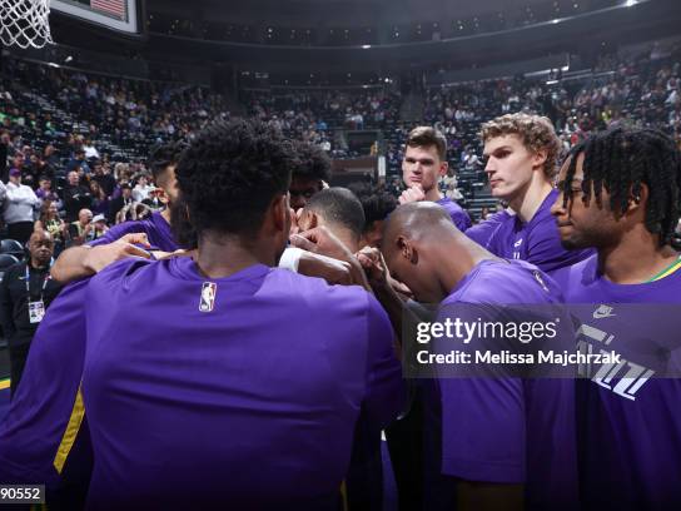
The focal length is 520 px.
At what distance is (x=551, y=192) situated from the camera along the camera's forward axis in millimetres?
2841

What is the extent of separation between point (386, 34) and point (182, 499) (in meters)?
28.6

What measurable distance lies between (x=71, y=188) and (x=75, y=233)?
196cm

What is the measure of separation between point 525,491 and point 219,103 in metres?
25.5

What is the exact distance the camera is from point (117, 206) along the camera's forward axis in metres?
10.0

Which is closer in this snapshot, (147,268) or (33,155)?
(147,268)

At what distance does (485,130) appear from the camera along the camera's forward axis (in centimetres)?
299

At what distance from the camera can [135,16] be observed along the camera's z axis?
23.0 ft

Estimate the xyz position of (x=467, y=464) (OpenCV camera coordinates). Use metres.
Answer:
(0.29, 0.48, 1.21)

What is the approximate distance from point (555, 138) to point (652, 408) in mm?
1779

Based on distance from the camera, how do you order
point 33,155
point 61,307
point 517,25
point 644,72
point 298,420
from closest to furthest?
point 298,420, point 61,307, point 33,155, point 644,72, point 517,25

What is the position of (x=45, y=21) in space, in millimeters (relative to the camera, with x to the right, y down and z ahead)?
(-2858, -2263, 5021)

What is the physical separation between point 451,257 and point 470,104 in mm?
25128

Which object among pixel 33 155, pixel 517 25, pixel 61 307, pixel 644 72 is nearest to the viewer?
pixel 61 307

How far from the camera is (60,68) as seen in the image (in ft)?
63.4

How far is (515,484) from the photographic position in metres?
1.20

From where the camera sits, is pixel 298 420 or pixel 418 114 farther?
pixel 418 114

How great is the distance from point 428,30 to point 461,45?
214 cm

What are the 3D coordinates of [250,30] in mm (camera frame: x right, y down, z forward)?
(-4378, -10976, 25455)

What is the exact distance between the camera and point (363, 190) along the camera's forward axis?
2.80m

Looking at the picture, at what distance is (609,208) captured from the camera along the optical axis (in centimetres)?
178

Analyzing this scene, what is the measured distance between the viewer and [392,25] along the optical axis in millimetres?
27105
